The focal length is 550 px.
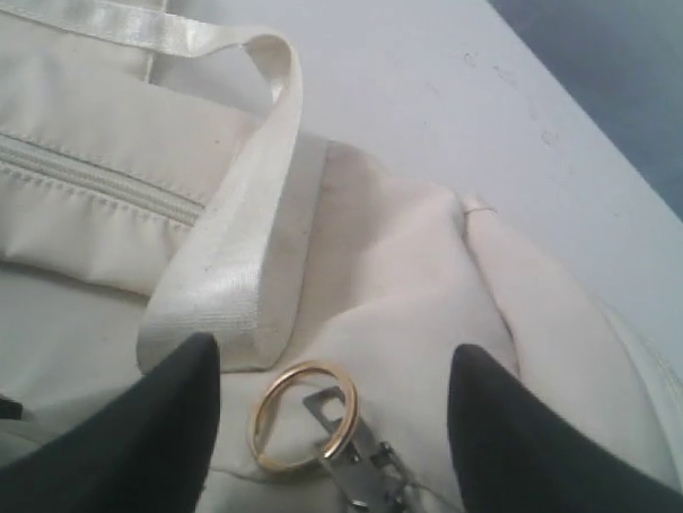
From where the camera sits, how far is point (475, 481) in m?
0.103

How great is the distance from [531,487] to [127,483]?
0.176ft

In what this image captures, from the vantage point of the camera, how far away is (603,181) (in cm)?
35.7

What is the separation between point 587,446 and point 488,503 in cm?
2.4

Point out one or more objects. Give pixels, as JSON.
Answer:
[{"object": "ring", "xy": [299, 416]}, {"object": "strap", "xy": [233, 258]}]

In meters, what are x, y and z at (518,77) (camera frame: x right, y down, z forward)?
(0.115, -0.116, 0.360)

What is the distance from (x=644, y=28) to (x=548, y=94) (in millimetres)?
128

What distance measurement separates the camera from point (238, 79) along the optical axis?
301mm

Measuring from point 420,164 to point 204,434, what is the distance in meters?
0.242

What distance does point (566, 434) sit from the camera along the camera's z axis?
8.5 cm

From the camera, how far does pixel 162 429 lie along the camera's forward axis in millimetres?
84

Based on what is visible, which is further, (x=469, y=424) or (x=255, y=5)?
(x=255, y=5)

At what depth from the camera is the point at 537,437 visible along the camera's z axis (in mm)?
83

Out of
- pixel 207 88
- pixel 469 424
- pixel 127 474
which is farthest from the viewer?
pixel 207 88

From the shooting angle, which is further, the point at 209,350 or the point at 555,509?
the point at 209,350

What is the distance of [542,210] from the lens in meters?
0.340

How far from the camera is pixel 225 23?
0.997 ft

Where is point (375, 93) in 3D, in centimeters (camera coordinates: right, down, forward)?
(2.0, -9.5, 32.2)
